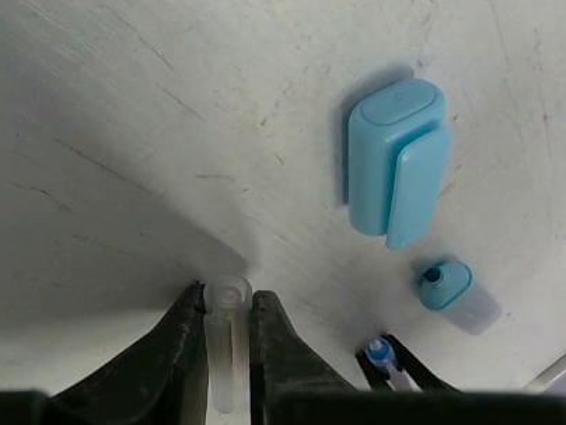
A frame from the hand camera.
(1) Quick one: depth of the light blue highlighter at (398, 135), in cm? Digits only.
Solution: 12.0
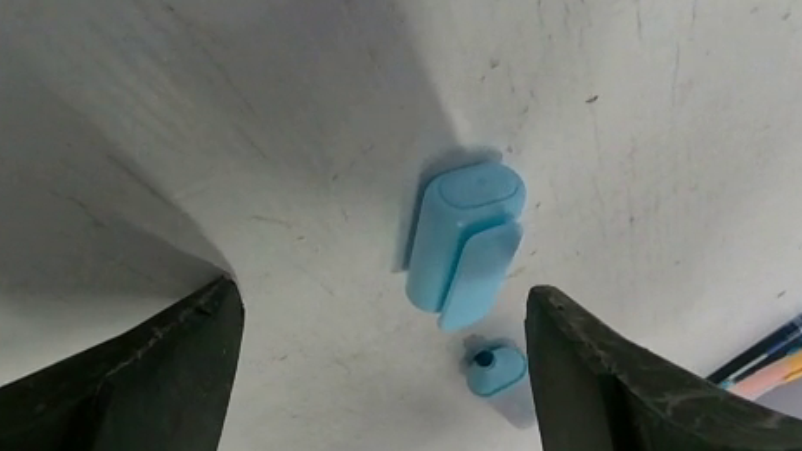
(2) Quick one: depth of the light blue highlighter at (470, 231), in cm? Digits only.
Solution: 14.4
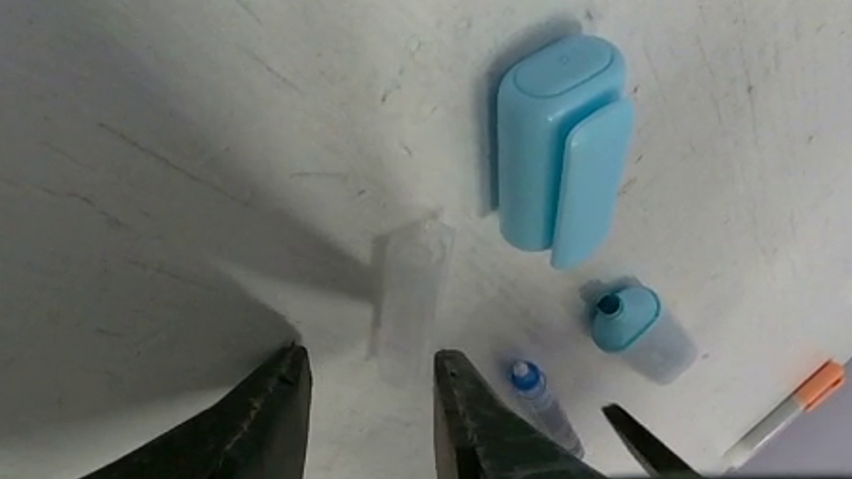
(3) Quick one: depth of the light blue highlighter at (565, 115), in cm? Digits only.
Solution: 12.0
